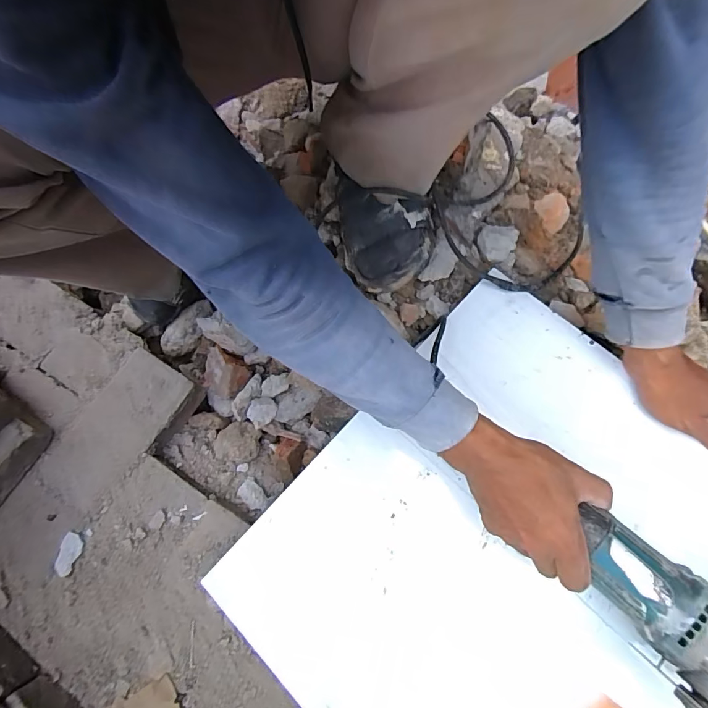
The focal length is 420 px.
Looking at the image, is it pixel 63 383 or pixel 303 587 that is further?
pixel 63 383

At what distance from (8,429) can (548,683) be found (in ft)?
2.166

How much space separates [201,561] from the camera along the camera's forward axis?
20.19 inches

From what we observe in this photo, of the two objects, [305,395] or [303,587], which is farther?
[305,395]

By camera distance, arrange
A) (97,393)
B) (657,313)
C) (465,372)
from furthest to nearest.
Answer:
(97,393)
(465,372)
(657,313)

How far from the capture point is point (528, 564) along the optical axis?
44.0cm

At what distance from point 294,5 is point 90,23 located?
0.654ft

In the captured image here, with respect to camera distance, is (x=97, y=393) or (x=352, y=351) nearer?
(x=352, y=351)

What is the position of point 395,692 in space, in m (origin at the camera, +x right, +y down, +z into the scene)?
(0.040, 0.333, 0.416)

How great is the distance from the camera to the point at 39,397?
0.578m

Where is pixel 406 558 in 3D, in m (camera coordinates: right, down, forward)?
(0.055, 0.216, 0.446)

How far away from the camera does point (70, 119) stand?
0.636ft

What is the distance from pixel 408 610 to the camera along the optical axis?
43.6cm

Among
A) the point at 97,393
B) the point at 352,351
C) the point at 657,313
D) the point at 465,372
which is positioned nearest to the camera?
the point at 352,351

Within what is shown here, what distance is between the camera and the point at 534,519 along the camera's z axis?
35.3 cm

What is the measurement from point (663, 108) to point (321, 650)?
0.549 meters

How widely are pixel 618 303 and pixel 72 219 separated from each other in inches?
19.46

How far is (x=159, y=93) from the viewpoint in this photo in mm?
207

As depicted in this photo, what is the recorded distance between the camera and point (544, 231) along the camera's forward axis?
58.3 centimetres

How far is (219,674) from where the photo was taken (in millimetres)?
482

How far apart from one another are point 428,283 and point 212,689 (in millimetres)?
553

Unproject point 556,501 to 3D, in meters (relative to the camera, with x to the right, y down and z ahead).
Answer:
(0.168, 0.122, 0.353)

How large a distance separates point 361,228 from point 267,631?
46.3cm
